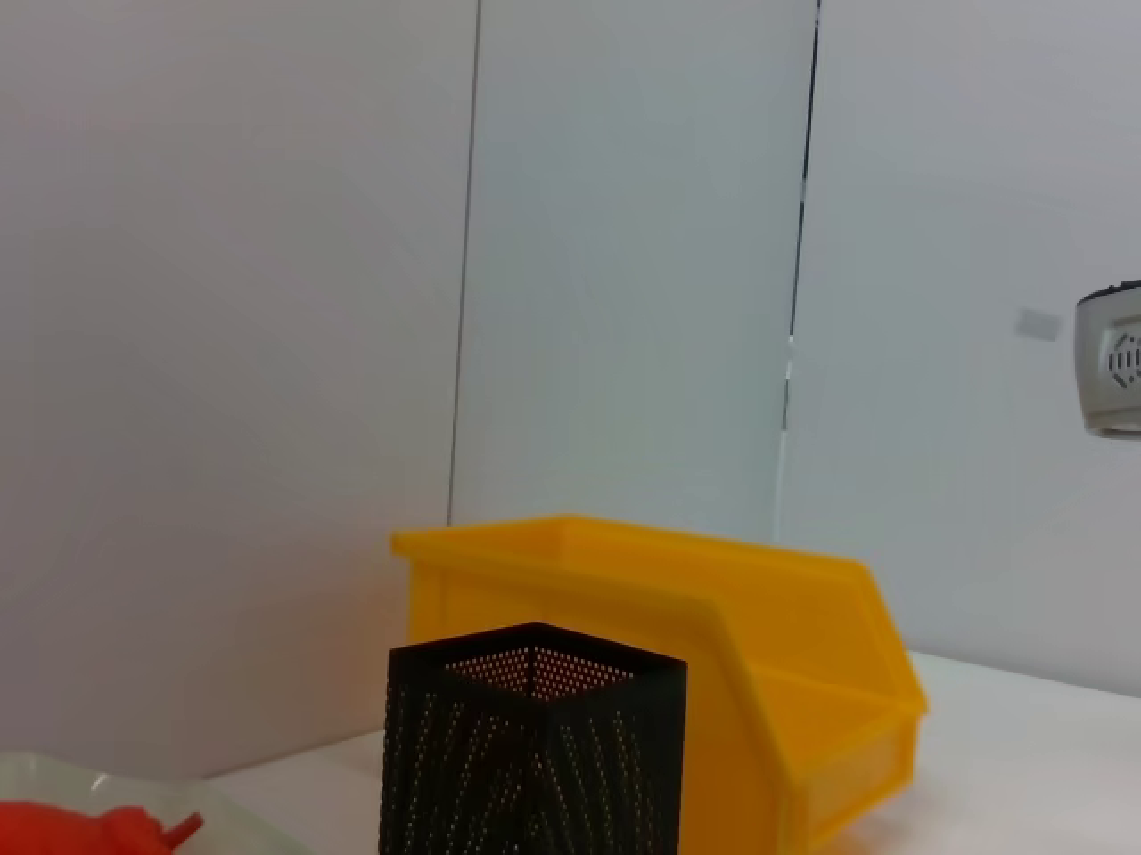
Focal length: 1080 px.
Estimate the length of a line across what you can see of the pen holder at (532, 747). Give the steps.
True size ≈ 9.6 cm
Edges: (384, 739), (683, 739)
Size in pixels = 683 - 384 = 299 px
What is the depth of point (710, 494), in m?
0.844
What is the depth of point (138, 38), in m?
0.453
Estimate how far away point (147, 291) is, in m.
0.466
